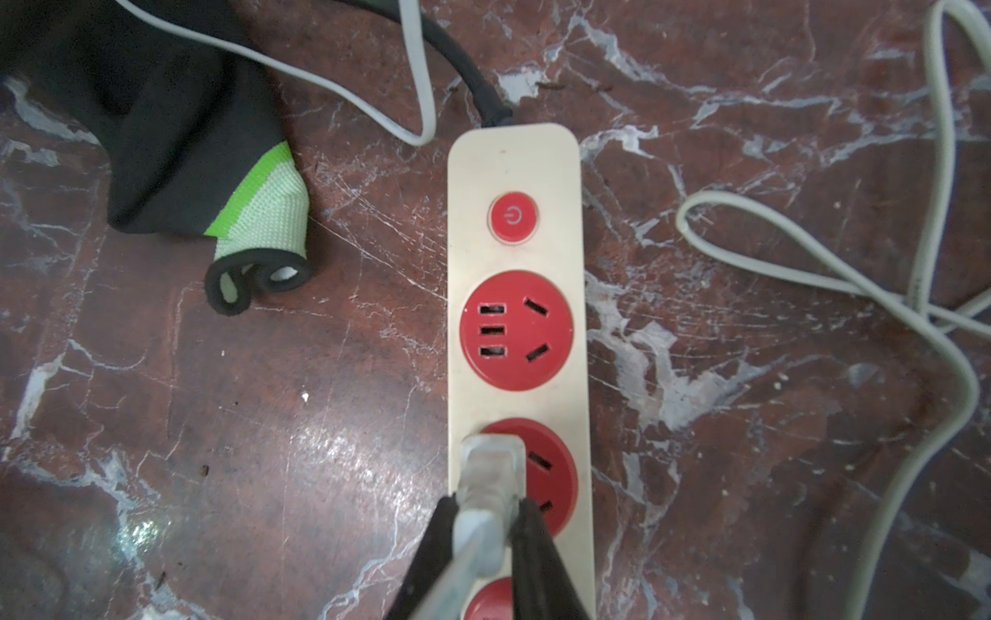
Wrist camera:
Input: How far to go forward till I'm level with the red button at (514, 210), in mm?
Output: 57 mm.
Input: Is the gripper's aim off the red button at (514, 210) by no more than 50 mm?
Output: No.
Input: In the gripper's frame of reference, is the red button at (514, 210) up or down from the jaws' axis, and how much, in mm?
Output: Up by 64 mm.
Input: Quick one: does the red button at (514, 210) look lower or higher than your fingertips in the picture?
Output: Higher.
